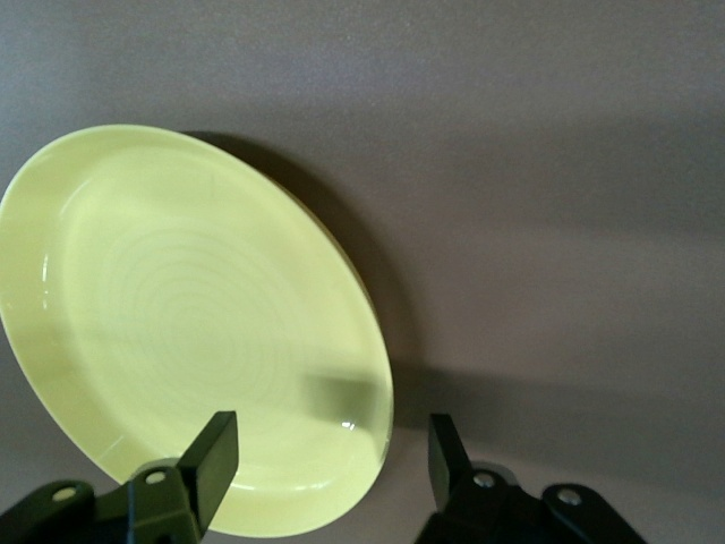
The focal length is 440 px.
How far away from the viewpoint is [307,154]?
14.6cm

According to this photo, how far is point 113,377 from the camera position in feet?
0.684

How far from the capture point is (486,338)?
0.492ft

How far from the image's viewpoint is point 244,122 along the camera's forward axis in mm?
149

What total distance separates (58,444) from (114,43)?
0.229 metres

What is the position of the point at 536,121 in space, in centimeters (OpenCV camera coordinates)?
(4.8, -4.3, 12.3)

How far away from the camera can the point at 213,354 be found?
18.6cm

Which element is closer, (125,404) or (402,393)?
(402,393)

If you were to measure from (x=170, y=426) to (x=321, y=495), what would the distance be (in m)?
0.081

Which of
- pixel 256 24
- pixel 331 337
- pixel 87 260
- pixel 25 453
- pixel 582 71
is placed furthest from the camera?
pixel 25 453

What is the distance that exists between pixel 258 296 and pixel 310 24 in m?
0.095

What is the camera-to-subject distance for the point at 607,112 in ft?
0.383

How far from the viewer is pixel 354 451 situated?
0.177 m

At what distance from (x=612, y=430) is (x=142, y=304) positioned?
0.621ft

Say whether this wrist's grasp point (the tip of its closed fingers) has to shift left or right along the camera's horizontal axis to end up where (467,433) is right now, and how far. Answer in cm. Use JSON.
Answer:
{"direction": "right", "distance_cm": 5.0}

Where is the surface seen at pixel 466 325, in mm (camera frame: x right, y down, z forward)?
(35, 18, 151)

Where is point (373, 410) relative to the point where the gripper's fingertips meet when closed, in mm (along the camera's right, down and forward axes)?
(14, -8, 2)

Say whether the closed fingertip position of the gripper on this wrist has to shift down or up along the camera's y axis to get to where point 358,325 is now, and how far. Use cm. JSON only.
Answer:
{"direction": "up", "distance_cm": 4.1}

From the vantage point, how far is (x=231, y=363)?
0.185 metres

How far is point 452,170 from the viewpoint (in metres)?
0.134

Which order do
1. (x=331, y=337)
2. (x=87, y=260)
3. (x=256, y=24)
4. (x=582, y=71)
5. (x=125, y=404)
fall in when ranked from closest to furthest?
(x=582, y=71)
(x=256, y=24)
(x=331, y=337)
(x=87, y=260)
(x=125, y=404)

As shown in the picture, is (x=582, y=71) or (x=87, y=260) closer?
(x=582, y=71)

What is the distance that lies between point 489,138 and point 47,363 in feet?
0.705

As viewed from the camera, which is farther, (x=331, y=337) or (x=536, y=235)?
(x=331, y=337)

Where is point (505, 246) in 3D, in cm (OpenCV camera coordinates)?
(4.4, -0.9, 13.7)

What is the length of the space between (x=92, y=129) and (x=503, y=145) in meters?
0.135

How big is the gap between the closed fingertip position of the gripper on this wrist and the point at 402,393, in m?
0.029
